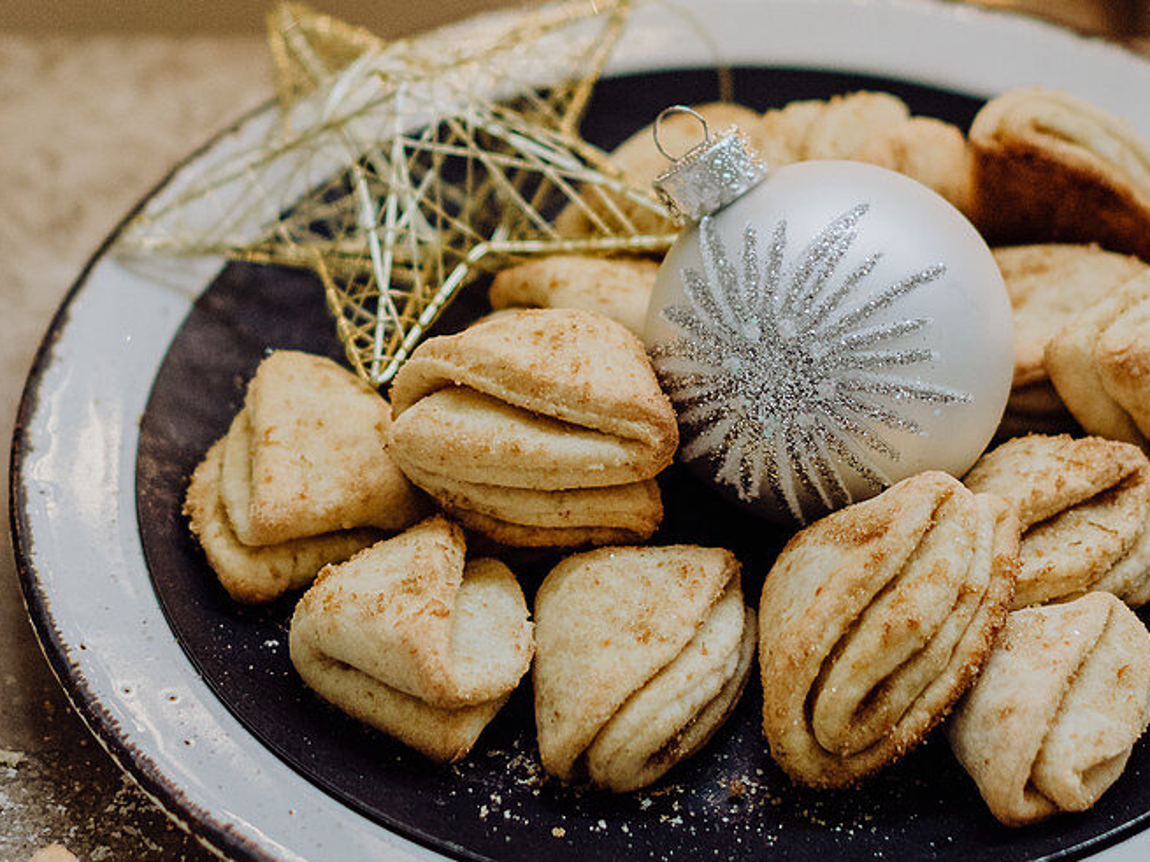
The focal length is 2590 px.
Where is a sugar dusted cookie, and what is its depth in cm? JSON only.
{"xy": [880, 624], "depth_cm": 44.8}
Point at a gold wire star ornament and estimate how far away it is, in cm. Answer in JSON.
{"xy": [411, 169], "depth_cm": 57.7}
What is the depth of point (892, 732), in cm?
44.9
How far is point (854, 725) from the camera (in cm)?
44.9
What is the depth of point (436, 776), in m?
0.46
